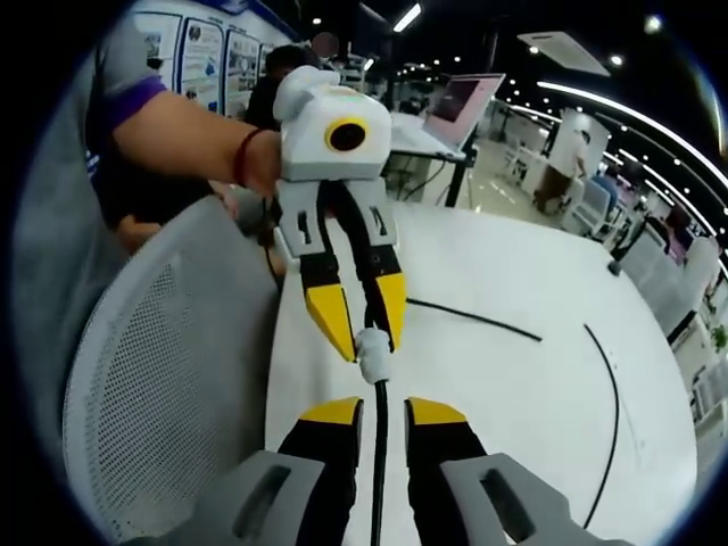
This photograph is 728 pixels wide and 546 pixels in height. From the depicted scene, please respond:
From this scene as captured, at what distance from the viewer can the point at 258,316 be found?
0.28 meters

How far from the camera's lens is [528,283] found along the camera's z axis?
1.364 ft

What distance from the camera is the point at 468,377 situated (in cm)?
26.6

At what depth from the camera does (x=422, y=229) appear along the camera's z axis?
0.49 meters

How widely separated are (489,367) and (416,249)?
0.24m

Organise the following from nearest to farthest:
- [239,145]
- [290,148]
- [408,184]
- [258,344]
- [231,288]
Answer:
[290,148] → [239,145] → [231,288] → [258,344] → [408,184]

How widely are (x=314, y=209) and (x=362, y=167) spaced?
0.144 feet

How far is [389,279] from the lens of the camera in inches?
5.88

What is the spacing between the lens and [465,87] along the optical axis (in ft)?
1.51

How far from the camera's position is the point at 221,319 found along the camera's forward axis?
8.65 inches

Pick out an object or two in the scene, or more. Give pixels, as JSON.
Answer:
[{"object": "grey mesh chair", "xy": [171, 374]}, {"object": "cable", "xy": [380, 455]}]

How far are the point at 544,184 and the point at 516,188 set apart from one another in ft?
2.91

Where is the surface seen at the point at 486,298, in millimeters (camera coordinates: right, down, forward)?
(184, 24, 368)

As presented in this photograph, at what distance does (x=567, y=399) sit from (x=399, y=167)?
2414mm

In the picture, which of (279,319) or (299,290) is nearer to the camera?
(279,319)

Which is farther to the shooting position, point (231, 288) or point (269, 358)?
point (269, 358)

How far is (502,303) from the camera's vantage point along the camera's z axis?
1.201ft

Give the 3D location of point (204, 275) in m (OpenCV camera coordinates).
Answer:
(-0.177, -0.008, 0.206)
